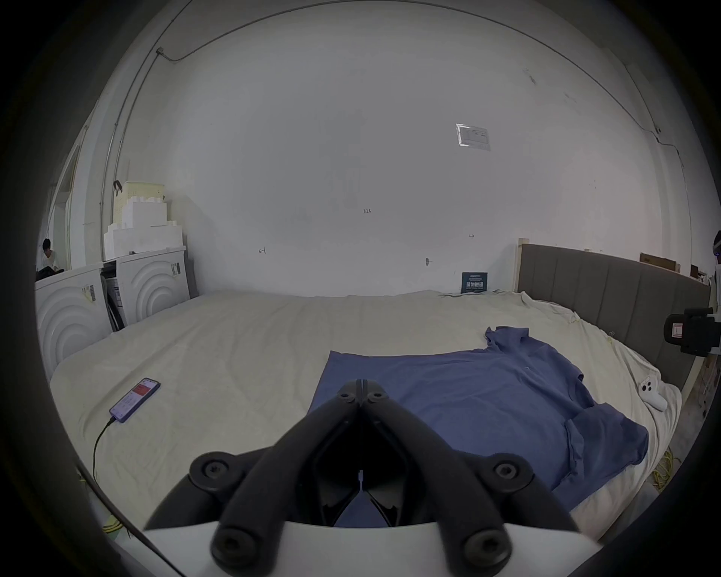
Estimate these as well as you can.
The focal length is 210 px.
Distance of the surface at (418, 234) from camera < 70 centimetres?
Nope
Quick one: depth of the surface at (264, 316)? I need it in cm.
82.0 centimetres
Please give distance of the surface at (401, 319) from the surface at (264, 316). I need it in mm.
552 millimetres
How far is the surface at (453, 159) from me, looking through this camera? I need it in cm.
101.3 centimetres
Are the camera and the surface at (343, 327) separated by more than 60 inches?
Nope
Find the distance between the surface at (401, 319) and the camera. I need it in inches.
31.0 inches
